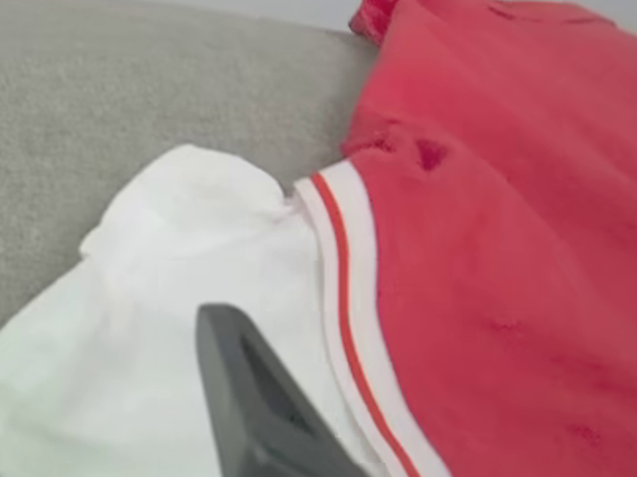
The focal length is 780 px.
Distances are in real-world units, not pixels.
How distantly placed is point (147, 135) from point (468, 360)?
12.8 cm

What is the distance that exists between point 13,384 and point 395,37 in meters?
0.239

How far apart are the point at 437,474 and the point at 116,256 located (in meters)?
0.099

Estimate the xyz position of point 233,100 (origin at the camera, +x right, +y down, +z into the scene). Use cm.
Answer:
(-3.3, -5.5, 31.5)

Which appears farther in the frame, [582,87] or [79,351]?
[582,87]

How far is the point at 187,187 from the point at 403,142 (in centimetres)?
8.2

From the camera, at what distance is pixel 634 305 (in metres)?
0.296

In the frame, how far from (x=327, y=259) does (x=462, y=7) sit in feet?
0.706

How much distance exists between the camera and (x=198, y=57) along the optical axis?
13.05 inches

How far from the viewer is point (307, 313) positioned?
0.753 ft

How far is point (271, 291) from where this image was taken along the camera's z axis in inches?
8.98

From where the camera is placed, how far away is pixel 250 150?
0.294 meters

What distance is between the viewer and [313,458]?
8.3cm

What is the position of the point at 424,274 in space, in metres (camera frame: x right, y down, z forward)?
(0.029, 0.010, 0.253)

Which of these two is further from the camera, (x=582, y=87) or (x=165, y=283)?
(x=582, y=87)

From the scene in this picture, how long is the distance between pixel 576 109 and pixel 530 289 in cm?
12.7

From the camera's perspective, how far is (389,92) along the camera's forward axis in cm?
33.2

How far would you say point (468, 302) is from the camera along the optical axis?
0.256 m

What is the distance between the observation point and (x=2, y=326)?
203mm

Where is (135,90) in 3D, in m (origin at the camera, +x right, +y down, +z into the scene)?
(-0.069, -0.058, 0.299)
